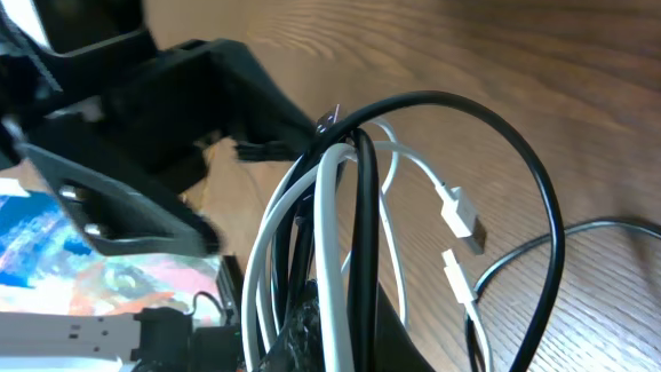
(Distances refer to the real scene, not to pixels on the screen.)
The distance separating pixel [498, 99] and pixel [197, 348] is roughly 44.9 centimeters.
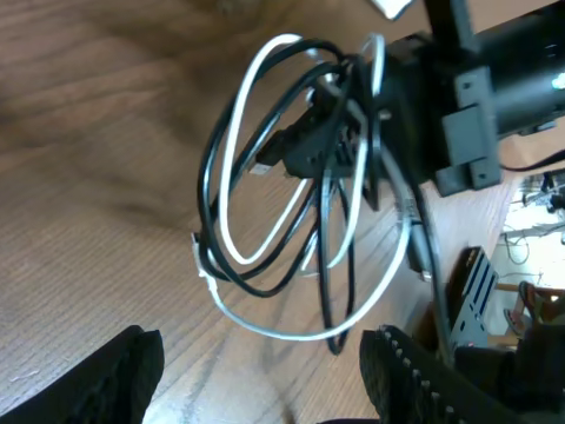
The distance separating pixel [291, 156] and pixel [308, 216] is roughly 15.7 centimeters.
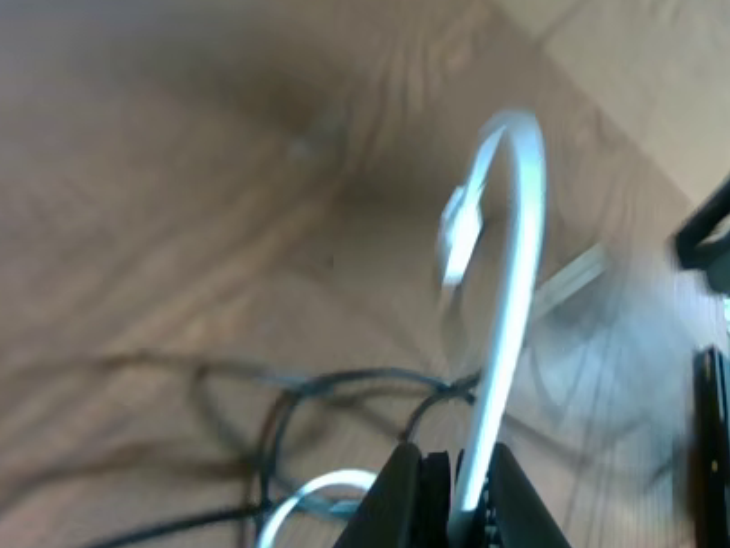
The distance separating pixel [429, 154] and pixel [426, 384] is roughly 22.0 centimeters.
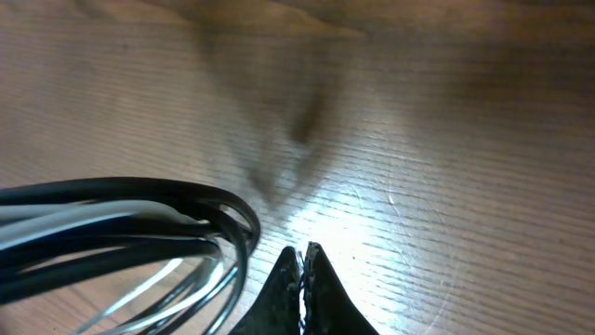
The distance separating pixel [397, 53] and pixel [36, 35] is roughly 27.4 centimeters.
